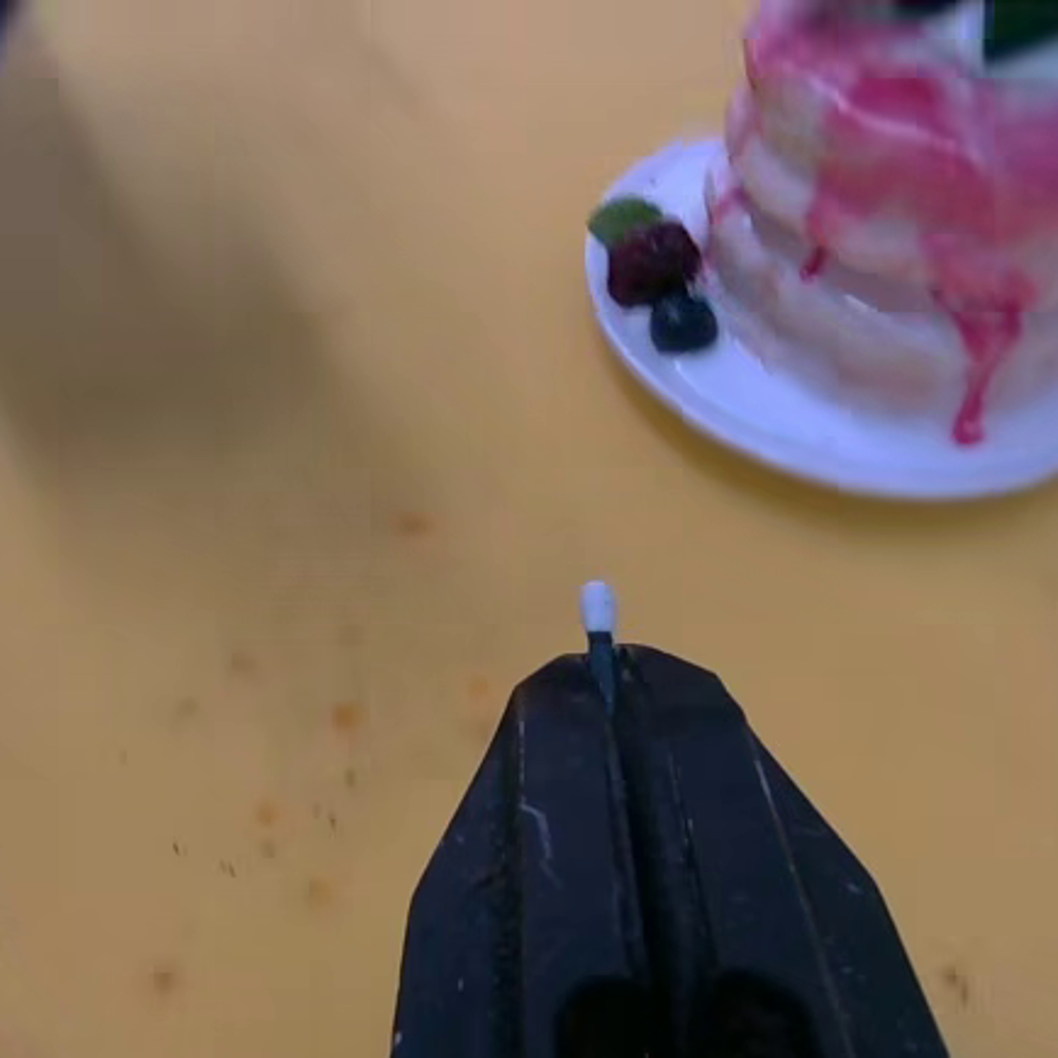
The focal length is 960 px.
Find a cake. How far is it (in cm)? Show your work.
Pixel: (925, 205)
Edge pixels: (891, 410), (985, 54)
Apparent size = √((985 − 891)² + (410 − 54)²) = 368 px
Actual size ≈ 6.0 cm
Depth = focal length × actual size ÷ apparent size = 960 × 6.0 ÷ 368 = 15.7 cm
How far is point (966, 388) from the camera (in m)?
0.177
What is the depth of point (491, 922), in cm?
6.3
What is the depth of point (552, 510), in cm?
18.0
